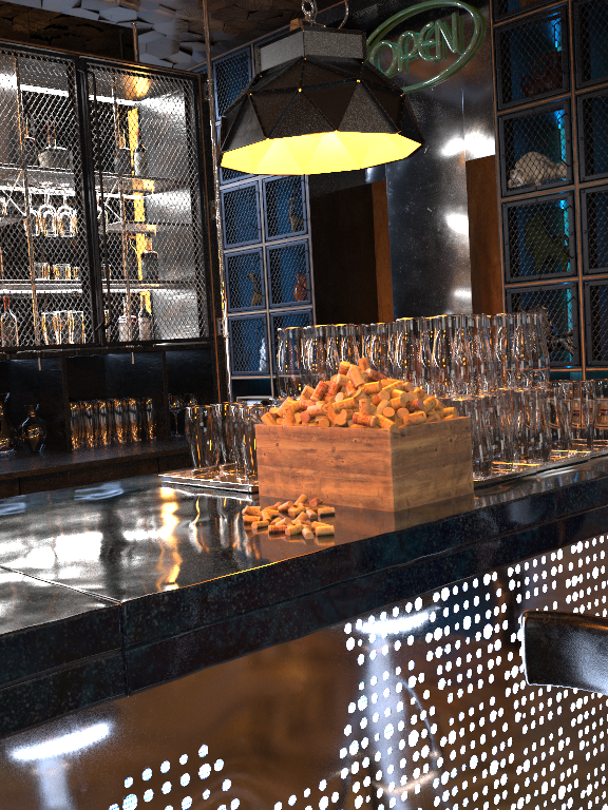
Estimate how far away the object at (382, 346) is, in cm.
289.8
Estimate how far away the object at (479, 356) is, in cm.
243.9
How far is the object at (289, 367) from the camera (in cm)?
279.0
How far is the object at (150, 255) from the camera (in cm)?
536.3
